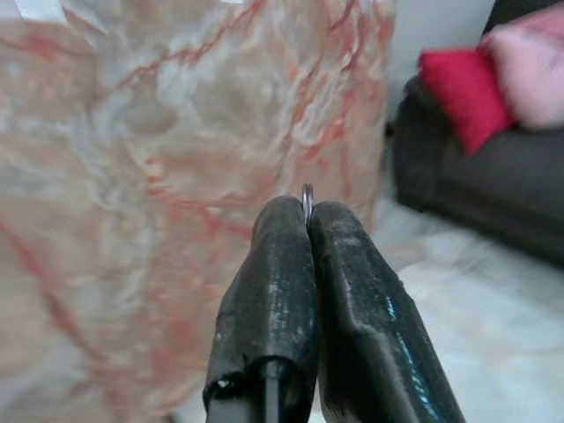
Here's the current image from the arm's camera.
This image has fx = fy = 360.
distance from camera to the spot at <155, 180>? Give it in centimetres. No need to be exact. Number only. 44
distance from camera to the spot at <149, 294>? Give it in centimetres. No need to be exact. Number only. 50
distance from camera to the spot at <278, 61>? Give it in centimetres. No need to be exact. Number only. 53
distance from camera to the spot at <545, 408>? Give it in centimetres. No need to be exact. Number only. 83
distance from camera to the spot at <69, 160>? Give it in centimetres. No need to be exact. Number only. 36
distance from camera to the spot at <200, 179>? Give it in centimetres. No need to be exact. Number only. 49
